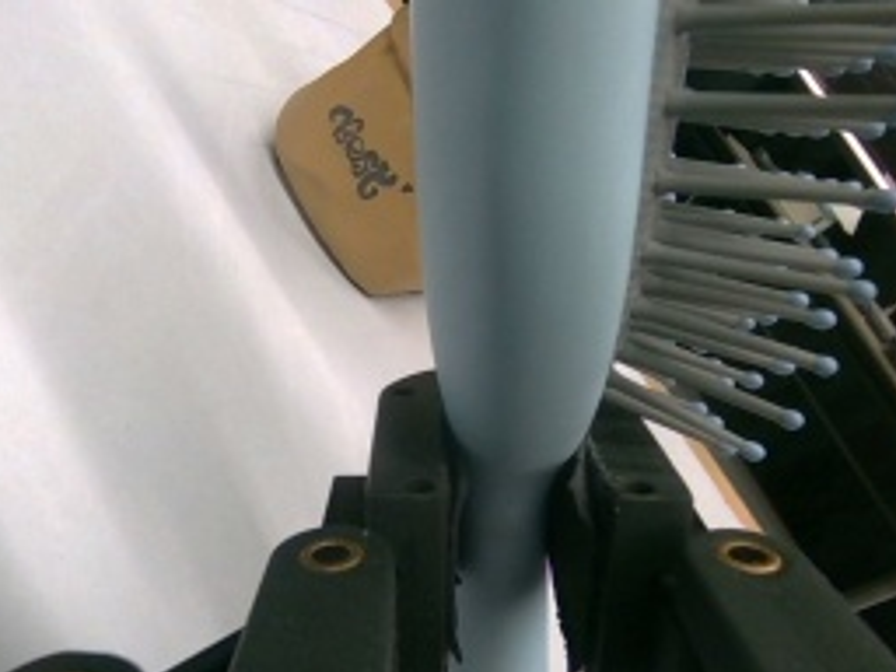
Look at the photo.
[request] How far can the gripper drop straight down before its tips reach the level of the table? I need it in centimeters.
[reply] The drop is 7.6 cm.
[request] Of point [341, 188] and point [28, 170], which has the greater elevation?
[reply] Point [341, 188] is higher.
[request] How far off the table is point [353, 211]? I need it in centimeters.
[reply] Its height is 2.1 cm.
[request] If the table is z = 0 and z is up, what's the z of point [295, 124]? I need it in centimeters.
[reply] Its height is 1.9 cm.
